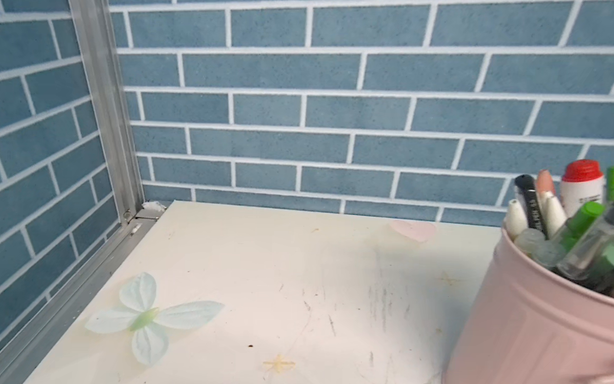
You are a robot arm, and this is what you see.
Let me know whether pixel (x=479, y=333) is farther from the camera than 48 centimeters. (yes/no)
No
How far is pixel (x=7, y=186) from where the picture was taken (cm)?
Somewhere near 30.1 centimeters.
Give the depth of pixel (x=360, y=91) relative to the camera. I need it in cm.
I'd estimate 45.6 centimeters.
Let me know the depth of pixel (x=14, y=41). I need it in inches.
Its depth is about 12.4 inches.
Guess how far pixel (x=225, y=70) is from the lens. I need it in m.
0.454 meters.
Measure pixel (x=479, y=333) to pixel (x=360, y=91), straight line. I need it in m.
Close to 0.303 meters.
